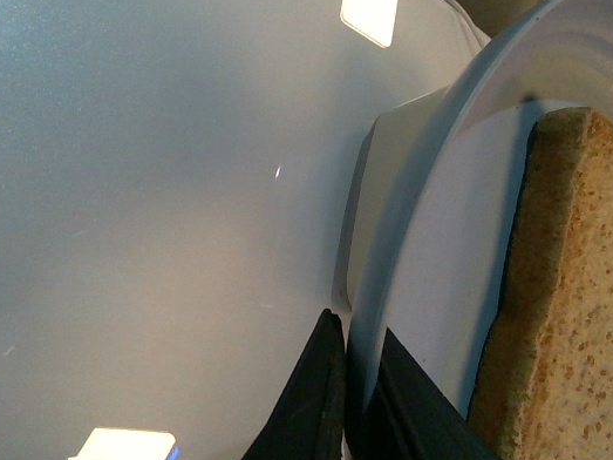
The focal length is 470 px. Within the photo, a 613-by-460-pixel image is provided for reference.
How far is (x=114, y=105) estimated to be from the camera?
0.388m

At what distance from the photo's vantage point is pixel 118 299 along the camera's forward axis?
37.4 cm

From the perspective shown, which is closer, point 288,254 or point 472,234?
point 472,234

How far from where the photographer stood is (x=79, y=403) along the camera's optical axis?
350 millimetres

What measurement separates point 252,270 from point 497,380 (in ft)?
1.098

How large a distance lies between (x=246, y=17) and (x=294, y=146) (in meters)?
0.139

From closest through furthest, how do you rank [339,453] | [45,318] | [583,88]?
[339,453], [583,88], [45,318]

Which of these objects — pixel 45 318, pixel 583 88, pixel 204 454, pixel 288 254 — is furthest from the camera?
pixel 288 254

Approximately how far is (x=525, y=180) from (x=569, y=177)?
1.1 centimetres

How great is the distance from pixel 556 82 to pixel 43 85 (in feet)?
1.184

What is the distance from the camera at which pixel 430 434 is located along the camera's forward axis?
6.7cm

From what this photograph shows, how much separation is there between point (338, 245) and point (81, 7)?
321 millimetres

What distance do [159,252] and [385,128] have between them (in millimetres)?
263

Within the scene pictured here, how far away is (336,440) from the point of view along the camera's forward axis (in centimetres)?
6.8

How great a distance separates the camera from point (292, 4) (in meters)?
0.506

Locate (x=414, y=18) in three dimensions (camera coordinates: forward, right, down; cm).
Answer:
(62.1, 14.4, -28.3)

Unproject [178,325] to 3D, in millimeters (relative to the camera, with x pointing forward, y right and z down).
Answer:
(400, -109, 82)

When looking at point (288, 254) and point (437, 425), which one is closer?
point (437, 425)

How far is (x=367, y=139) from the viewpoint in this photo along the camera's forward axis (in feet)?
1.784

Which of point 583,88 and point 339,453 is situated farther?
point 583,88

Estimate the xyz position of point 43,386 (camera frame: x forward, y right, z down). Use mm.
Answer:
(339, -191, 114)

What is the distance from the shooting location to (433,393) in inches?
2.92

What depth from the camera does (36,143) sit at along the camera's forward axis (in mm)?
351
